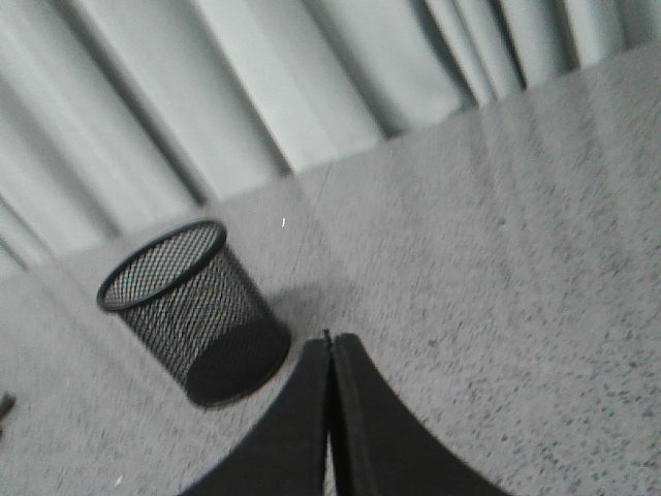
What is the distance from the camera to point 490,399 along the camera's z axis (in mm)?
247

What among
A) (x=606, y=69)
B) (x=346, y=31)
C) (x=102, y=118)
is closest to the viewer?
(x=606, y=69)

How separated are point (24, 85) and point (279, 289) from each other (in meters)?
0.507

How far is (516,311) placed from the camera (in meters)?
0.287

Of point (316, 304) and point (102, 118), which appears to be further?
point (102, 118)

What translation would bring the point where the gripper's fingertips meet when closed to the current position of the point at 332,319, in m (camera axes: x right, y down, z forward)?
(-0.002, 0.027, 0.241)

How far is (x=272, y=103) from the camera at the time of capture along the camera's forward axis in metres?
0.623

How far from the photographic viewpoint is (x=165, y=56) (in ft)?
2.000

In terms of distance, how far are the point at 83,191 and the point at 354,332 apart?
0.585m

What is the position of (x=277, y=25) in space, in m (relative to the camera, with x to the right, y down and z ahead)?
(-0.063, -0.235, 0.565)

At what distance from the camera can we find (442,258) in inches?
14.17

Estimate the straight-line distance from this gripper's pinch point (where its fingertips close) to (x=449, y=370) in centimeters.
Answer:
17.2

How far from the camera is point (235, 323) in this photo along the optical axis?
0.317m

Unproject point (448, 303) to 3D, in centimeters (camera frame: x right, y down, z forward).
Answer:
(7.2, 4.2, 31.8)

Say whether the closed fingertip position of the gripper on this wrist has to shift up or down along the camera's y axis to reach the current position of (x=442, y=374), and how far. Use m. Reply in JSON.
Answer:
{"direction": "down", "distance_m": 0.042}

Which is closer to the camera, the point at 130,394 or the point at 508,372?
the point at 508,372

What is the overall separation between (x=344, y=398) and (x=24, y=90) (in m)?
0.764

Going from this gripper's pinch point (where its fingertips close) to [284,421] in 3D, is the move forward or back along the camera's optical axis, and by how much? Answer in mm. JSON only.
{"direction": "back", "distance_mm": 39}

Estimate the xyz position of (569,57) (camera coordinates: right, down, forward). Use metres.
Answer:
(0.262, -0.200, 0.568)

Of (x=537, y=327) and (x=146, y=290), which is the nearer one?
(x=537, y=327)

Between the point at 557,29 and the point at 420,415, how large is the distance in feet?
1.560

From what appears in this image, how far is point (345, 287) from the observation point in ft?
1.262

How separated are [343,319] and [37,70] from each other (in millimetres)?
524

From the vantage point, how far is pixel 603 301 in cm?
26.7

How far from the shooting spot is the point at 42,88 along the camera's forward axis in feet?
2.175

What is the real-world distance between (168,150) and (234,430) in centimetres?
48.9

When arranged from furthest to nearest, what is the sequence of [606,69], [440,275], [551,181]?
[606,69]
[551,181]
[440,275]
